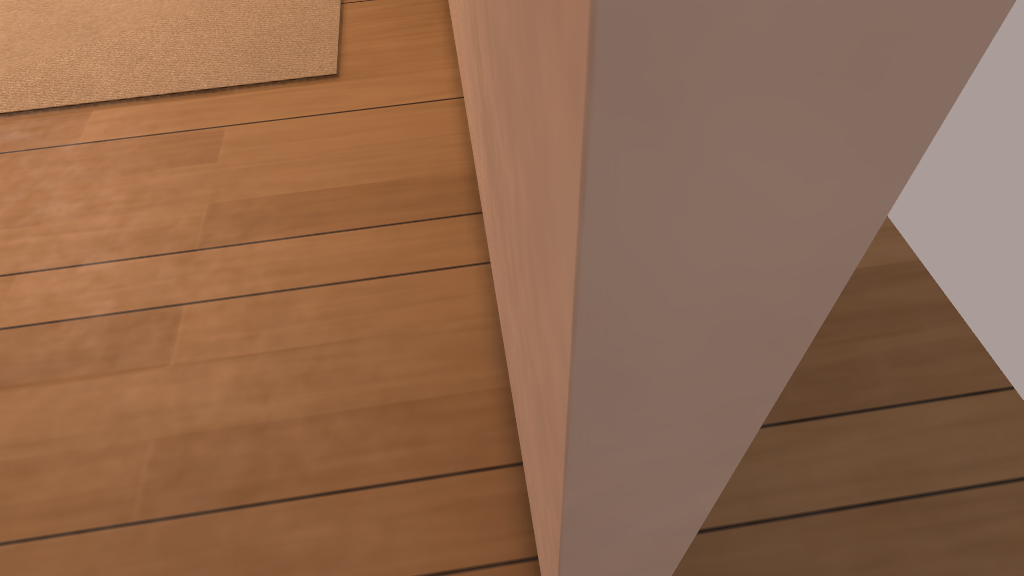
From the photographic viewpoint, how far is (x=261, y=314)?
1090 mm

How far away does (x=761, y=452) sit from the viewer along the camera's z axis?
896 millimetres

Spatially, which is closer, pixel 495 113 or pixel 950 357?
pixel 495 113

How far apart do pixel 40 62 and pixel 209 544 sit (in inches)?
57.67

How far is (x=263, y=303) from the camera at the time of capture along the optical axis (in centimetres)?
110.6

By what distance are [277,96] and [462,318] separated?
0.82 metres

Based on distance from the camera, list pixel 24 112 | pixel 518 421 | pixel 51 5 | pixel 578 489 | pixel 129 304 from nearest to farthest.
pixel 578 489, pixel 518 421, pixel 129 304, pixel 24 112, pixel 51 5

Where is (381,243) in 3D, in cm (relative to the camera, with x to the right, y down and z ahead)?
(-24.7, -8.4, 118.4)

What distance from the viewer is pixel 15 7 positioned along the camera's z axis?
1.82 metres

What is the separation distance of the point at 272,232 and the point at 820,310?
1.15 metres

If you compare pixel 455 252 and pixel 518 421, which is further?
pixel 455 252

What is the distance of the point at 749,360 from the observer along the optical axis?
255 millimetres

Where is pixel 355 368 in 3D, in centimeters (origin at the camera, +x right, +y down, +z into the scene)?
(-25.4, 13.1, 101.3)

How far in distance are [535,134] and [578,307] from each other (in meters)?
0.08

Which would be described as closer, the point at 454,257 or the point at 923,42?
the point at 923,42

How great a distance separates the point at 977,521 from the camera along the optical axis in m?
0.82

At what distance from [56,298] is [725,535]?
1.19 meters

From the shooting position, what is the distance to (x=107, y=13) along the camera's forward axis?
1776mm

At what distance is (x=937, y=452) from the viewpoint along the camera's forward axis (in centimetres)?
88.5

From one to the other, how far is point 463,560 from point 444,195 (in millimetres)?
703

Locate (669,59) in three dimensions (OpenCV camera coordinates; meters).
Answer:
(0.035, -0.051, 0.141)

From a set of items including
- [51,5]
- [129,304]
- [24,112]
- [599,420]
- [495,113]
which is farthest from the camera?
[51,5]

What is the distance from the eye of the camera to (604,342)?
229mm
